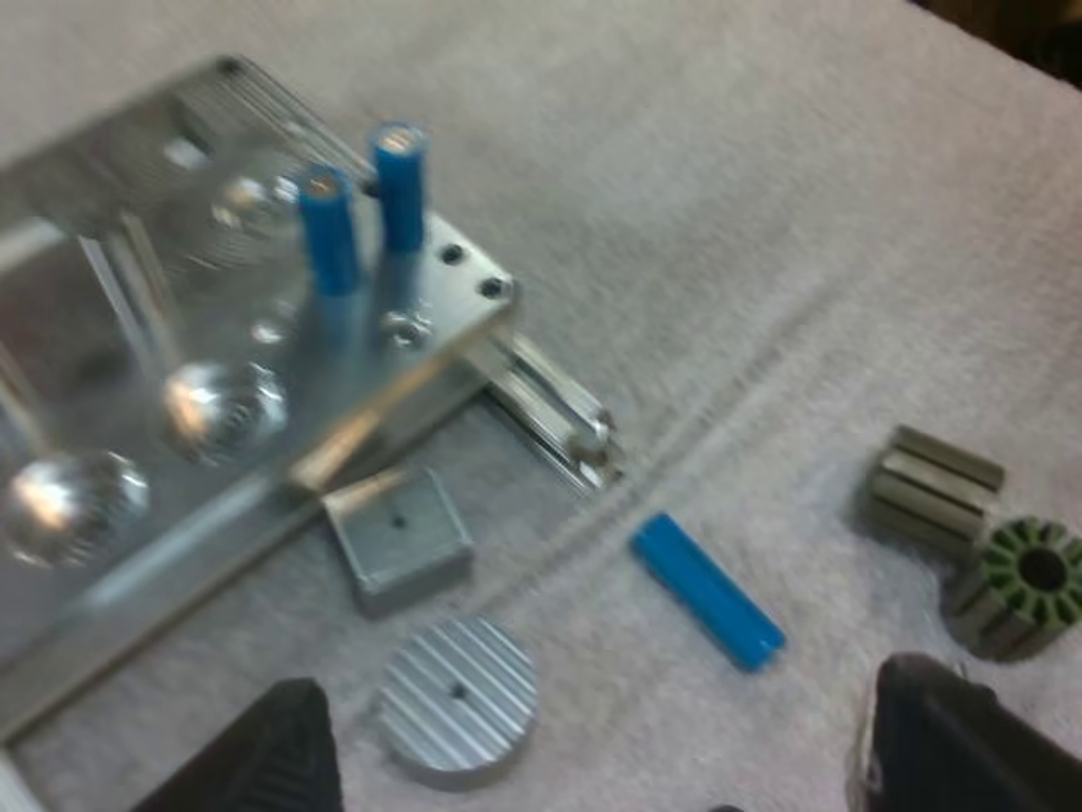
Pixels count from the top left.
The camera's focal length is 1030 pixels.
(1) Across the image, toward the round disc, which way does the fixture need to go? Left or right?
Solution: Right
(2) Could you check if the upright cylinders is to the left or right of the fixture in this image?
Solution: Right
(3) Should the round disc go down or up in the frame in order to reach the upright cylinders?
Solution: Up
